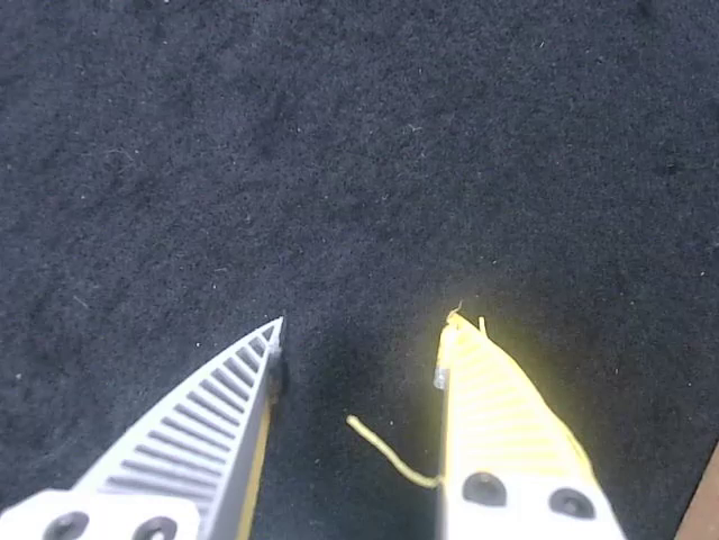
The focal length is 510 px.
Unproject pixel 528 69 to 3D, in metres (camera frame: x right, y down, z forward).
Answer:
(0.063, -0.067, 0.178)

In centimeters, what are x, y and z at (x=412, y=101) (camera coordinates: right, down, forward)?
(2.2, -5.4, 17.1)

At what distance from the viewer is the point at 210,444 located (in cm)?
8.3

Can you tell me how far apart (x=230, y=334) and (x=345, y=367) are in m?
0.035

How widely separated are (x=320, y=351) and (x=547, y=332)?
0.072m

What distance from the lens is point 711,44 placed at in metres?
0.191

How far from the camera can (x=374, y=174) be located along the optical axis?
0.539 ft

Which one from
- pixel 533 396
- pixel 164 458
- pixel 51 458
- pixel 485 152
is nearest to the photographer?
pixel 164 458

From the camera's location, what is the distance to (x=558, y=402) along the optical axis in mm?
157

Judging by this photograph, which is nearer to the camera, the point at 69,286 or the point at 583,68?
the point at 69,286

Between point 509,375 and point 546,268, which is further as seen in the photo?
point 546,268

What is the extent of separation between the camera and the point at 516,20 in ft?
0.598

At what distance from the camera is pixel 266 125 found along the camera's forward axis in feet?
0.538

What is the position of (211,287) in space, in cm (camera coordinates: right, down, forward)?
(-4.0, 0.7, 15.2)

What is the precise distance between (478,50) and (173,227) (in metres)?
0.119

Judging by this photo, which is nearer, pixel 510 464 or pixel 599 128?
pixel 510 464

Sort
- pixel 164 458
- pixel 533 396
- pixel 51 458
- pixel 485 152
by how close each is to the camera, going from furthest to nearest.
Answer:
pixel 485 152 → pixel 51 458 → pixel 533 396 → pixel 164 458

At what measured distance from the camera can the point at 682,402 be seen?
0.530 feet

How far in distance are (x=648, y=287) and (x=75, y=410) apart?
178 millimetres

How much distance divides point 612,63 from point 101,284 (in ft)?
0.612

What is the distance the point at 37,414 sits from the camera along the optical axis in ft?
0.459

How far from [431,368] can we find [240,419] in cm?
7.9

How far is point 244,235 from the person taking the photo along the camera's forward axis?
156mm
